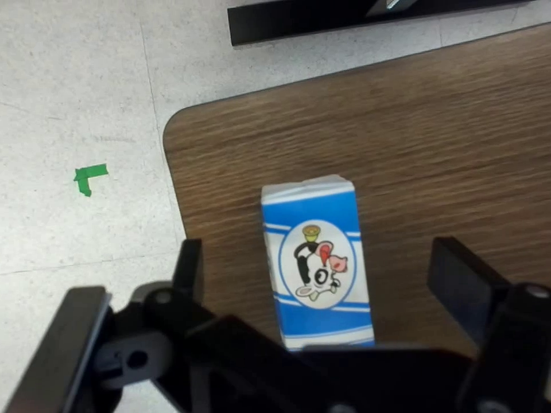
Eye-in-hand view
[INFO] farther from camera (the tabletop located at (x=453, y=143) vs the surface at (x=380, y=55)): surface at (x=380, y=55)
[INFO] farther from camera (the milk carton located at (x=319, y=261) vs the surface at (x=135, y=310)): milk carton located at (x=319, y=261)
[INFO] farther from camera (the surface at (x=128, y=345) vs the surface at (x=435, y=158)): surface at (x=435, y=158)
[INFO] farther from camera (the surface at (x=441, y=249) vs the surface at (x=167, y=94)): surface at (x=167, y=94)
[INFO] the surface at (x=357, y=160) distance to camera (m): 0.208
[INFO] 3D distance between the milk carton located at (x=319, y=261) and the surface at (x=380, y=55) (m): 0.769
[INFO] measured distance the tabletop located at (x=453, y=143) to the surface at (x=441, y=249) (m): 0.073
